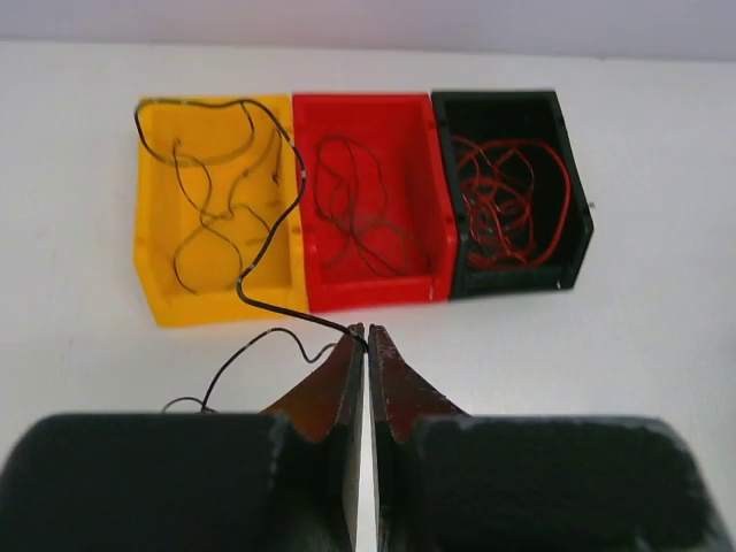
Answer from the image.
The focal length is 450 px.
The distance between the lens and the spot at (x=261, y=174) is 42.6 centimetres.
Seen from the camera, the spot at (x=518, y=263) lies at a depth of 40.6 centimetres.
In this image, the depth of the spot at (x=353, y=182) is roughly 43.5 centimetres.
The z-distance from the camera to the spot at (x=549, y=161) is 40.8 centimetres.
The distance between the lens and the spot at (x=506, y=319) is 42.1 centimetres.
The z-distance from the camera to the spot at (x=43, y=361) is 36.0 centimetres.
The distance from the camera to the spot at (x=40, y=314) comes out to 37.0 centimetres.
